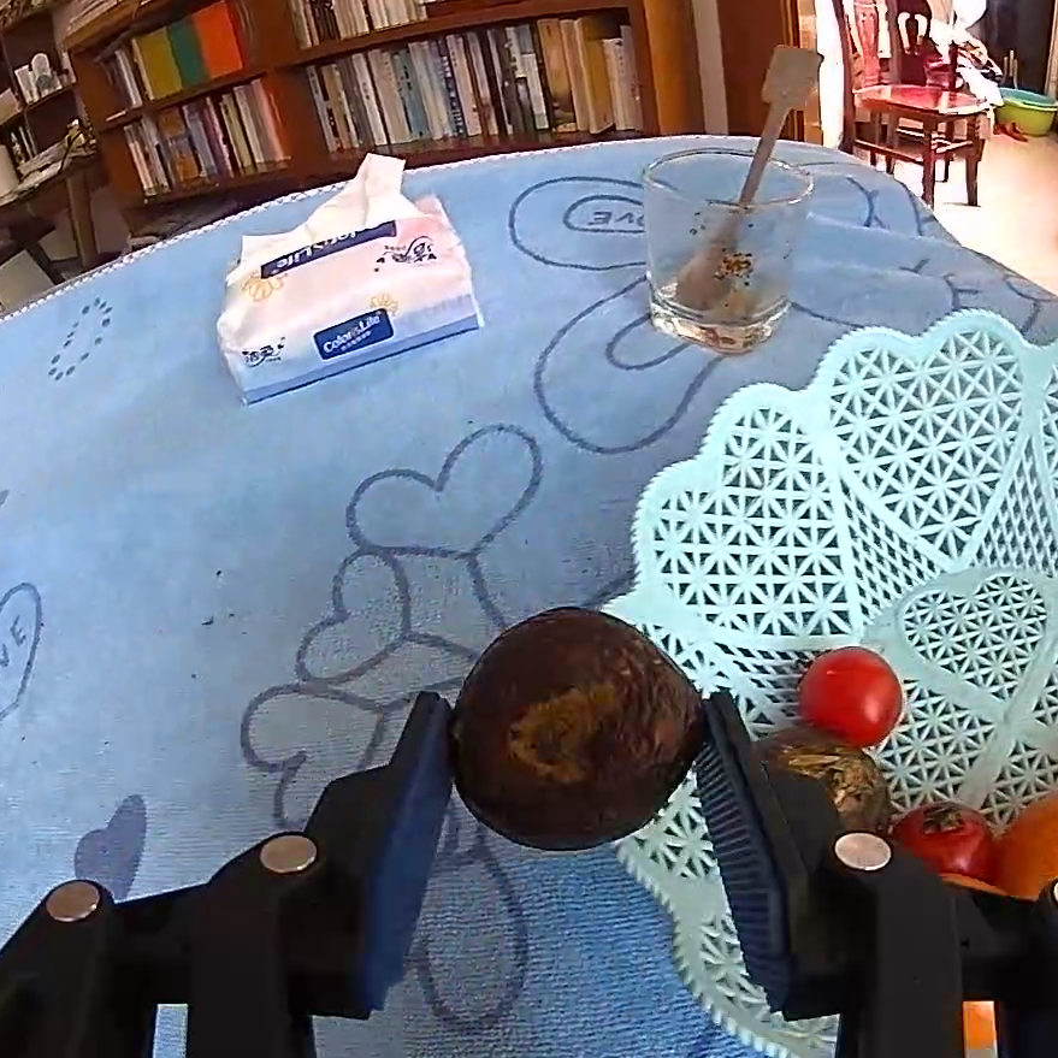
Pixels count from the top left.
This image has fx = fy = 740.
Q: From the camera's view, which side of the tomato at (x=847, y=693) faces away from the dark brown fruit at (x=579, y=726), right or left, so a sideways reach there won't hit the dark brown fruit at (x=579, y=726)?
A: right
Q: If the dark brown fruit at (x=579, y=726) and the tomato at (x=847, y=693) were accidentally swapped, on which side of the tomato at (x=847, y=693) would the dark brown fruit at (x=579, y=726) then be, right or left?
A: right
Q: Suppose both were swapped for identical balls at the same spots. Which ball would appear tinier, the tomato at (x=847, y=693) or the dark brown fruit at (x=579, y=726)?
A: the tomato
